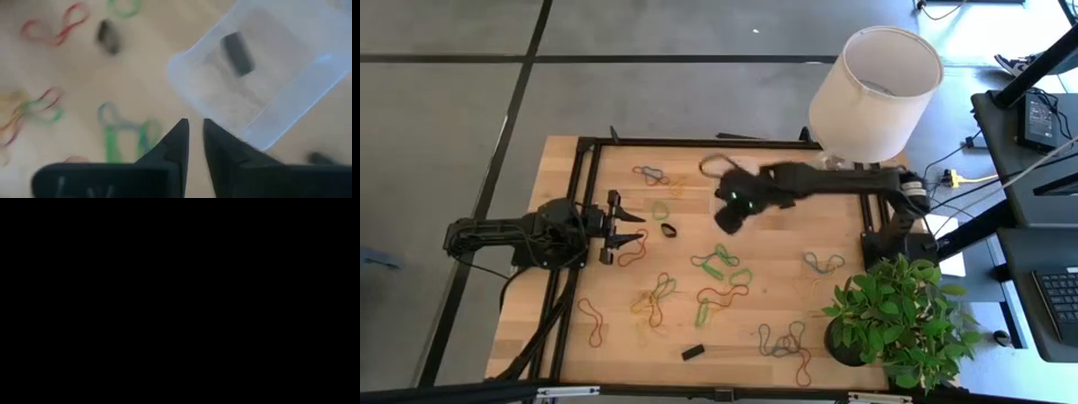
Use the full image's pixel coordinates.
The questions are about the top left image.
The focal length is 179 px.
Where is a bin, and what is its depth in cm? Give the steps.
Location: (264, 71)
Edge pixels: (230, 10), (317, 102)
Size in pixels = √((317 − 230)² + (102 − 10)²) = 127 px
Physical size ≈ 18.4 cm
Depth = focal length × physical size / size in pixels = 179 × 18.4 / 127 = 25.9 cm
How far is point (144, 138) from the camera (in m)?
0.280
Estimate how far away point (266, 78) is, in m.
0.260
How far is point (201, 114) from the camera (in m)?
0.271
